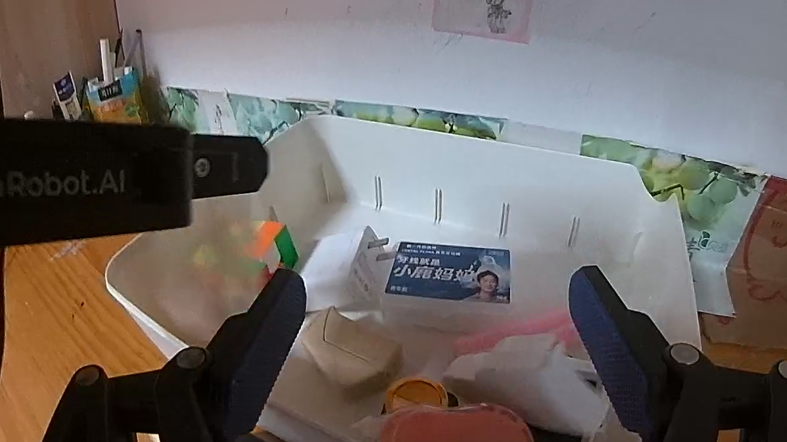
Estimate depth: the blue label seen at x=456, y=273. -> 26.3 centimeters.
